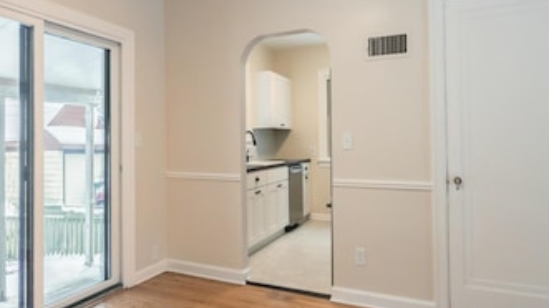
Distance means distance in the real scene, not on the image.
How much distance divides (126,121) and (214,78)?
0.88 m

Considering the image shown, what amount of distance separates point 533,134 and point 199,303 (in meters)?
2.55

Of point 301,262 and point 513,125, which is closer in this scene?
point 513,125

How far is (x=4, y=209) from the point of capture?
2461 millimetres

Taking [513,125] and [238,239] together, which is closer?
[513,125]

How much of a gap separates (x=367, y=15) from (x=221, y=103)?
4.59 ft

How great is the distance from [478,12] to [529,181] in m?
1.14

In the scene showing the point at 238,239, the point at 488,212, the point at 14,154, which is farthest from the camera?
the point at 238,239

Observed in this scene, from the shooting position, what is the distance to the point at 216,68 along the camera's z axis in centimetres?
372

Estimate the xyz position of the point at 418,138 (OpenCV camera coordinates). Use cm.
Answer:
(100, -11, 310)

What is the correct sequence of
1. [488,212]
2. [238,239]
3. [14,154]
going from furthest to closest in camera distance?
1. [238,239]
2. [488,212]
3. [14,154]

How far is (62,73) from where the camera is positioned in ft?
9.52

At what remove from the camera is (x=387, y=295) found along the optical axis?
10.5 ft

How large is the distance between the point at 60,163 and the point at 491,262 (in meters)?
3.06

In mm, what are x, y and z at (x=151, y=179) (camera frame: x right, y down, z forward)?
(-1156, 238, 3752)

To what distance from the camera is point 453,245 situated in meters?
3.04

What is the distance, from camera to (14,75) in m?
2.49

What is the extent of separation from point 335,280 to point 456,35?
197 cm

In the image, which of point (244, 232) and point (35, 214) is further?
point (244, 232)

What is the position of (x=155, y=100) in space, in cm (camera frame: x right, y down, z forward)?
(-114, -51, 378)

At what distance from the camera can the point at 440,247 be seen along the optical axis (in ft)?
10.0

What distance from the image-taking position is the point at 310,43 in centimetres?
649

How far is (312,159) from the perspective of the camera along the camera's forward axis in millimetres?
6694
